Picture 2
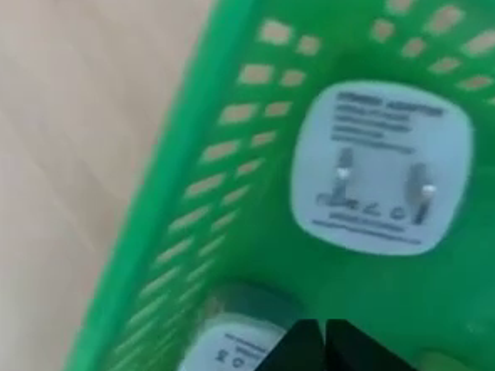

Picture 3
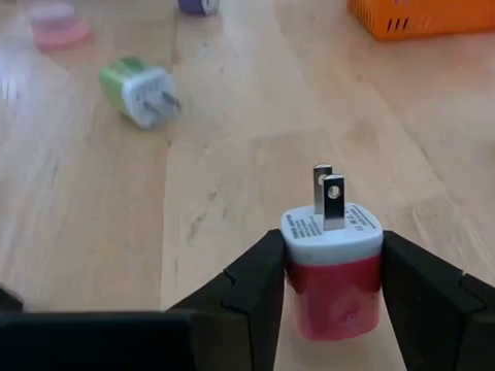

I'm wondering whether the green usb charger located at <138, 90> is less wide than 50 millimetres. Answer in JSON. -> {"answer": true}
